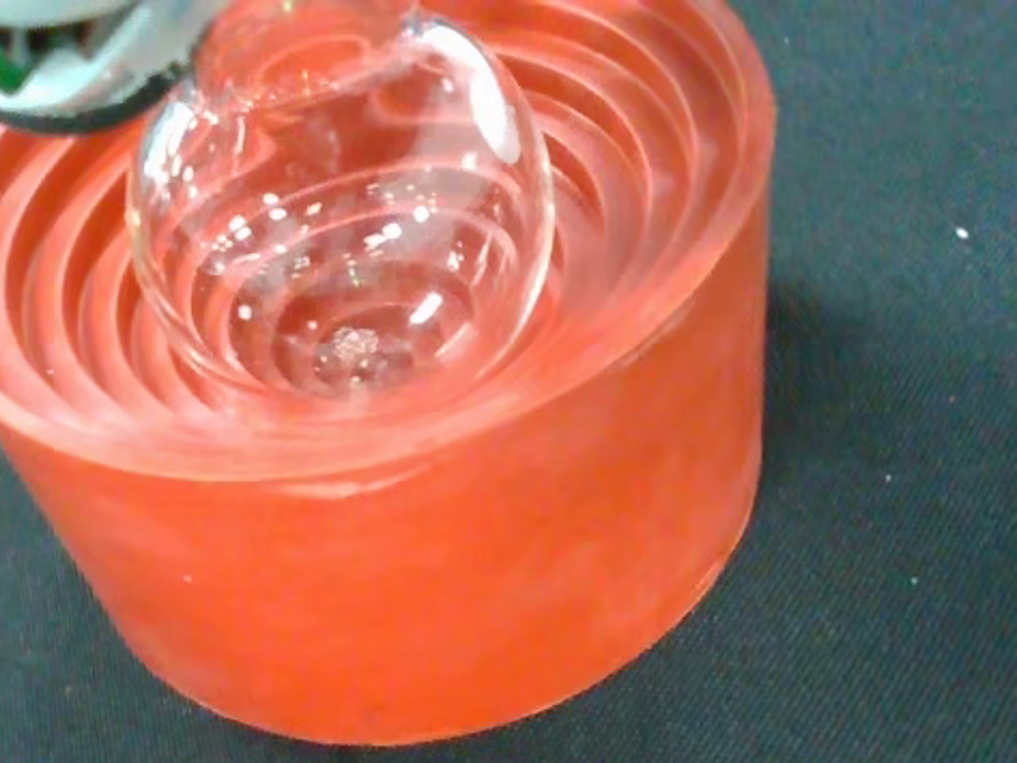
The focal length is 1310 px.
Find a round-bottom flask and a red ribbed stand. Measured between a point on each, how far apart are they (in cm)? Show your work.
Round-bottom flask: pixel (340, 205), depth ≈ 14.7 cm
Red ribbed stand: pixel (373, 506), depth ≈ 12.2 cm
Offset across the image ≈ 3.4 cm
Depth offset = 14.7 − 12.2 = 2.5 cm
Total distance = √(offset across the image² + depth offset²) = √(3.4² + 2.5²) = 4.2 cm
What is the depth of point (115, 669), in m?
0.17
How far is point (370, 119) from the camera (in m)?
0.14
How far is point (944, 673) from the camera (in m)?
0.15
